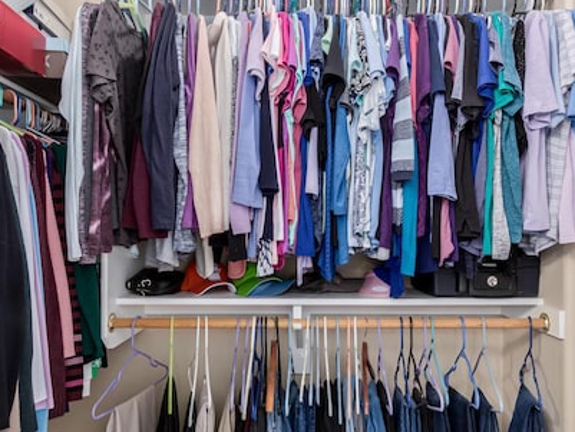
the wooden closet rod at (341,322) distance from lens:
5.4 feet.
measured distance the spot at pixel (564,181) to the wooden closet rod at (341,322):
2.4 feet.
measured depth of the spot at pixel (564,181):
5.1 feet.
